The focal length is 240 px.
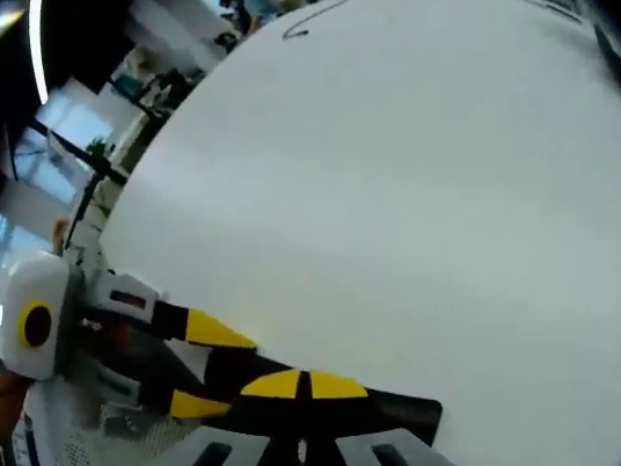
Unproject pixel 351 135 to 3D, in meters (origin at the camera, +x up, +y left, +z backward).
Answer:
(0.090, -0.038, -0.210)

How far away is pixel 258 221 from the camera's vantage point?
216 millimetres

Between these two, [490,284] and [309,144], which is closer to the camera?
[490,284]

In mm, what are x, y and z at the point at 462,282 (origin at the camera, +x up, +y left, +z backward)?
(-27, -88, -119)

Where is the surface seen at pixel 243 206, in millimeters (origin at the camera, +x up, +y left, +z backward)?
(26, 66, -237)

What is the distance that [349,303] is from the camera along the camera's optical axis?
147 mm

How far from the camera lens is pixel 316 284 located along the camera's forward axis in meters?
0.163

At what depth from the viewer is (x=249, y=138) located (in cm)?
29.6

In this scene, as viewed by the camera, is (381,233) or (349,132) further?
(349,132)

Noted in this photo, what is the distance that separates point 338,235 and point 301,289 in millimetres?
45

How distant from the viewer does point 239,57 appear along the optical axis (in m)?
0.609

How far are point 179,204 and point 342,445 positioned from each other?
0.350 meters

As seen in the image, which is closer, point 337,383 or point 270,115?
point 337,383

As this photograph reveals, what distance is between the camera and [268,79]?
1.229 feet

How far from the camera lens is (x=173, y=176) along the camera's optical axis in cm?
38.2

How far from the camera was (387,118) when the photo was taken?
0.654 ft

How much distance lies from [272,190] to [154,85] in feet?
7.631

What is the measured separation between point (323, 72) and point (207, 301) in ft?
1.070

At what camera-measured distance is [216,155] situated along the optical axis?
323 millimetres

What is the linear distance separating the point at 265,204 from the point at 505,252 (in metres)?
0.195

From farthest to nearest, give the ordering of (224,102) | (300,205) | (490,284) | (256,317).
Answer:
(224,102), (300,205), (256,317), (490,284)

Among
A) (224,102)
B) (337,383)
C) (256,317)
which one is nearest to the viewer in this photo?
(337,383)
